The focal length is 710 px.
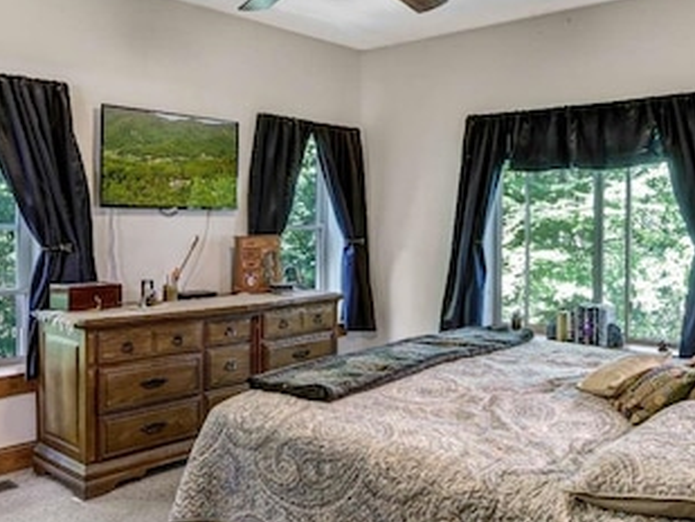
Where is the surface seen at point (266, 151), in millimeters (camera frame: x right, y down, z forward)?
(-560, -759, 4897)

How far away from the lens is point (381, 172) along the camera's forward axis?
555cm

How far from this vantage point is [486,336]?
361 centimetres

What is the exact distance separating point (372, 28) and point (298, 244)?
1.67m

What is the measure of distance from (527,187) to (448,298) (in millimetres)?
932

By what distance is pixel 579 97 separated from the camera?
4.49 metres

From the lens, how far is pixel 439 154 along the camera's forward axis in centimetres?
520

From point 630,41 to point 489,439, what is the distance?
3.14 metres

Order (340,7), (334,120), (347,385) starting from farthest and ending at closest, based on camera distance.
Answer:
1. (334,120)
2. (340,7)
3. (347,385)

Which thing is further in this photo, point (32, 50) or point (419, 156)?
point (419, 156)

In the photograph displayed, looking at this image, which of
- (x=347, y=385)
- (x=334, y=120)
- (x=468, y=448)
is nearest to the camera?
(x=468, y=448)

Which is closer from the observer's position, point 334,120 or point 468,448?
point 468,448

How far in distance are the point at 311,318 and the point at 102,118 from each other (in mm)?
1770

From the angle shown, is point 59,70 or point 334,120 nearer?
point 59,70

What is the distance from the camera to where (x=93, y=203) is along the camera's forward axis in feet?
13.4

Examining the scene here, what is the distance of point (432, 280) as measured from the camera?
17.3 ft

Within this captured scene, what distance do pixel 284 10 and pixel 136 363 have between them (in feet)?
8.31

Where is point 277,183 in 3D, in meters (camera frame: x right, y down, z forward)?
(-0.49, -0.55, 4.97)

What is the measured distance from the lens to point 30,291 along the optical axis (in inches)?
153

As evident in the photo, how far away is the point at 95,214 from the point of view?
4088 millimetres

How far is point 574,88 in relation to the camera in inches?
177

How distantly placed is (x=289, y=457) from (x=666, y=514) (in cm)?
110

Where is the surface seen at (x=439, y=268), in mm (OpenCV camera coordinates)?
(682, 56, 5223)
